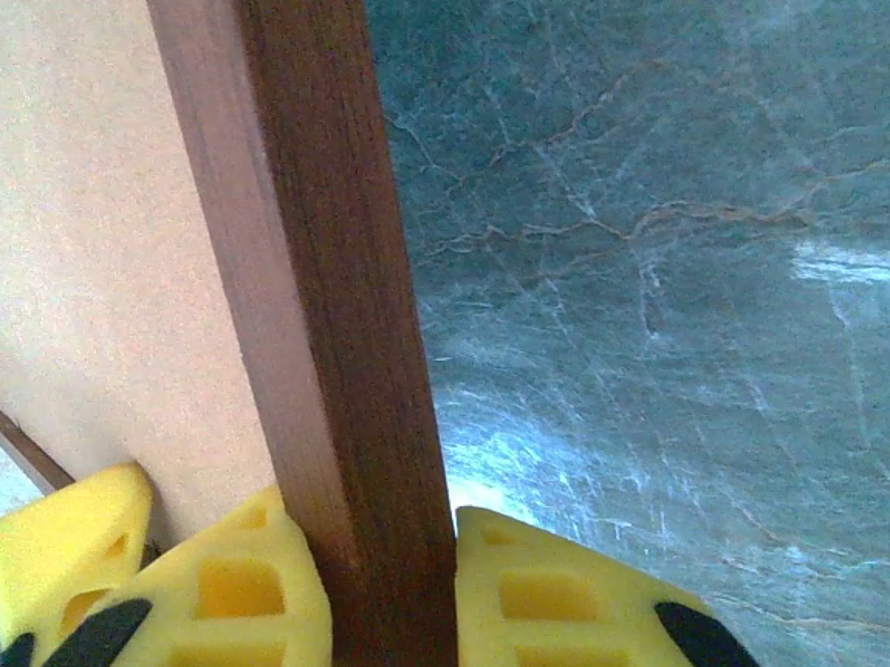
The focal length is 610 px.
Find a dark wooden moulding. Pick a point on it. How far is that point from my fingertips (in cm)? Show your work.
Where the fingertips would meet: at (405, 533), depth ≈ 9.3 cm
Dark wooden moulding: at (319, 249), depth ≈ 6.2 cm
Forward = object depth - fingertip depth = 6.2 - 9.3 = -3.1 cm
Right of the fingertips ≈ -0.9 cm
Down from the fingertips ≈ -4.1 cm
Straight-line distance = sqrt(forward^2 + right^2 + down^2) = sqrt((-3.1)^2 + (-0.9)^2 + (-4.1)^2) = 5.2 cm
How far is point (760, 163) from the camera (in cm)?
9.8
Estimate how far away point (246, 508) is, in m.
0.081
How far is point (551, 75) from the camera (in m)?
0.113
